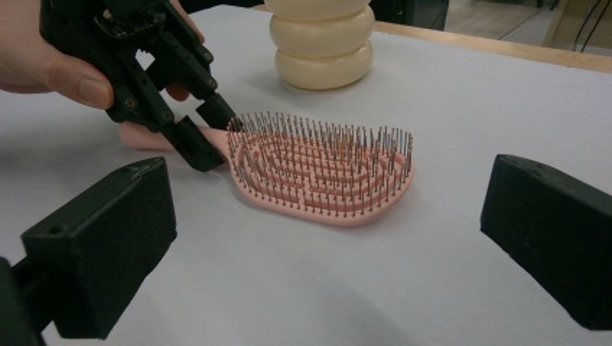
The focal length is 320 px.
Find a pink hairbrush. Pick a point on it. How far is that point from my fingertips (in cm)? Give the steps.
Where the fingertips would meet: pixel (330, 191), depth ≈ 11.2 cm
Pink hairbrush: pixel (324, 172), depth ≈ 19.4 cm
Ahead = object depth - fingertip depth = 19.4 - 11.2 = 8.2 cm
Right of the fingertips ≈ 0.3 cm
Down from the fingertips ≈ -0.7 cm
Distance = sqrt(ahead^2 + right^2 + down^2) = sqrt(8.2^2 + 0.3^2 + (-0.7)^2) = 8.2 cm
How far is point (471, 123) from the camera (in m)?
0.25
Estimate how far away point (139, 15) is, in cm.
19.4
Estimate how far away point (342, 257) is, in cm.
16.6
